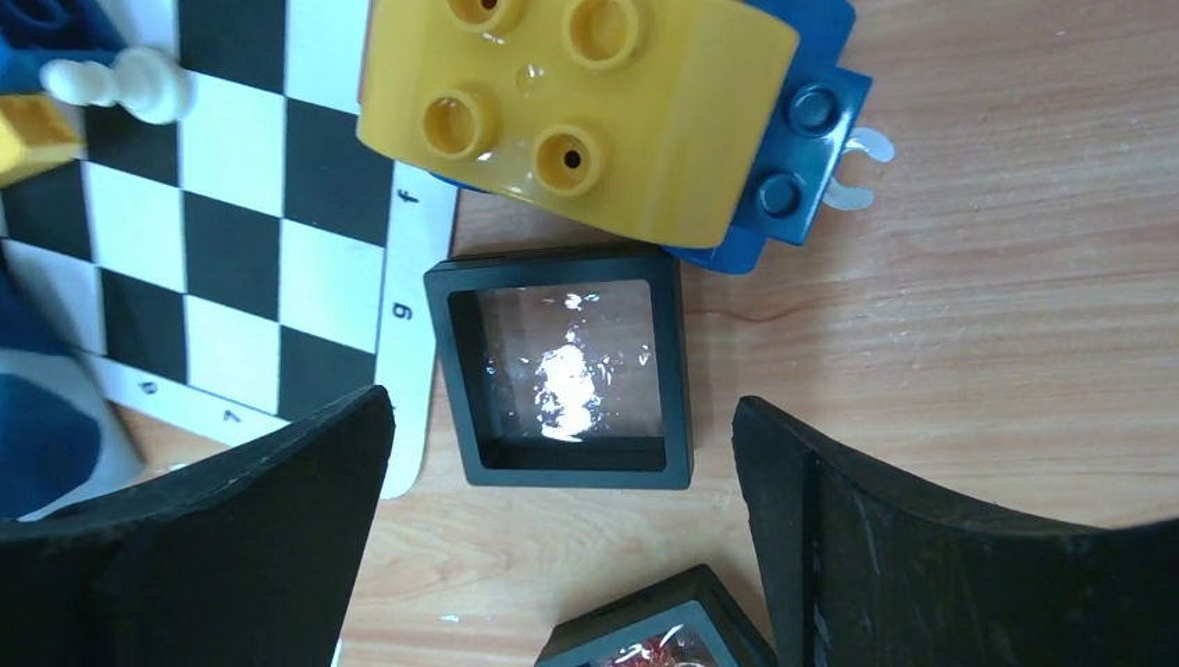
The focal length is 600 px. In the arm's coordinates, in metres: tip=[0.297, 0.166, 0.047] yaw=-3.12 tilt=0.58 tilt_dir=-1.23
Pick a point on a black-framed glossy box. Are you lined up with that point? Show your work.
Black-framed glossy box: at (570, 410)
Going straight down, the gripper lands at: (589, 352)
Offset right in the image ≈ -0.005 m
Offset up in the image ≈ -0.020 m
Image right, in the arm's axes = (cos(yaw), sin(yaw)) = (cos(-3.12), sin(-3.12)) = (-1.000, -0.022)
Image up, in the arm's axes = (-sin(yaw), cos(yaw)) = (0.022, -1.000)
Move = offset right × image right + offset up × image up = -0.005 × (-1.000, -0.022) + (-0.020) × (0.022, -1.000) = (0.005, 0.020) m
Target = tip + move = (0.297, 0.166) + (0.005, 0.020) = (0.302, 0.186) m
Length of the move = √(0.005² + 0.020²) = 0.021 m
Lined up (within 0.02 m)? 0.021 ≥ 0.02, so no
